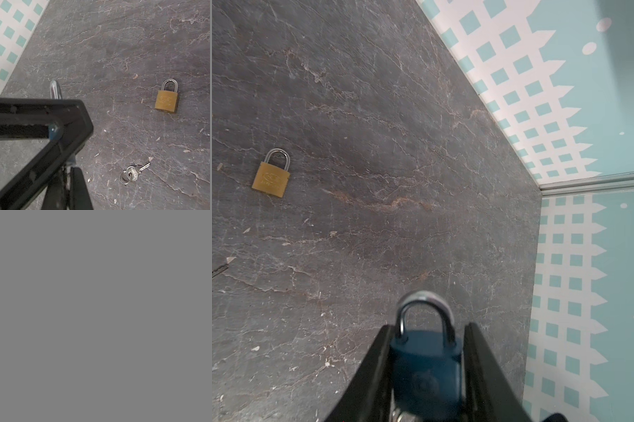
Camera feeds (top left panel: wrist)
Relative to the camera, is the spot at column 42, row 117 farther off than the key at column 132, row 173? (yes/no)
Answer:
no
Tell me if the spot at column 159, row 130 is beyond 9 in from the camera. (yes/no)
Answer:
yes
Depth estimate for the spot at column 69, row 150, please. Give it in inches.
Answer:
approx. 3.6 in
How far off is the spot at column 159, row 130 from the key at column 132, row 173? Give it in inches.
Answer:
approx. 2.4 in
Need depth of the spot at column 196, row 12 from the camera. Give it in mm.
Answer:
approx. 317 mm
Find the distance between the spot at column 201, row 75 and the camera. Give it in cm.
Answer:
approx. 28.8 cm
